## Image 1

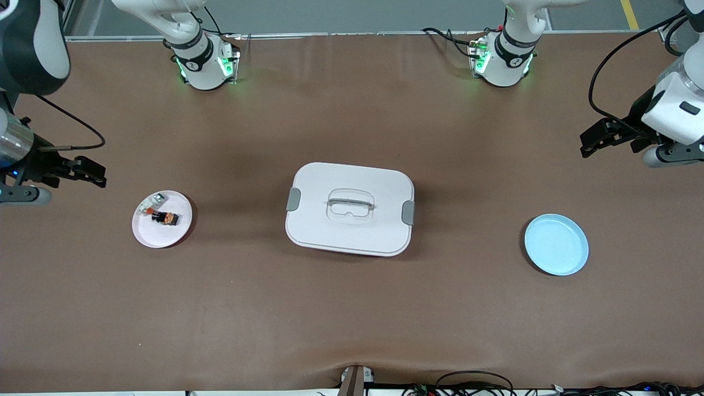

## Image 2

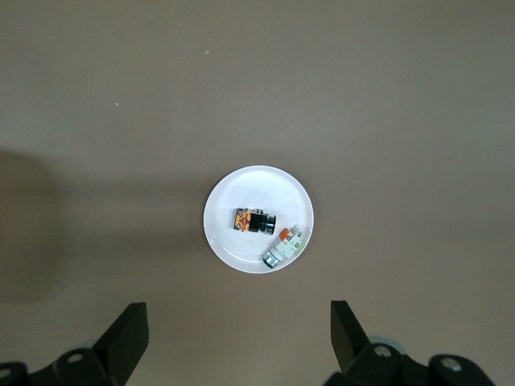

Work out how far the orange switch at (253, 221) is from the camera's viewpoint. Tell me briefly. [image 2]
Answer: Roughly 0.507 meters.
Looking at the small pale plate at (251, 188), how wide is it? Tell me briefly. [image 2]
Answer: 0.187 meters, roughly.
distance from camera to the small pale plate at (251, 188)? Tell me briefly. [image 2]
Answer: Roughly 0.526 meters from the viewpoint.
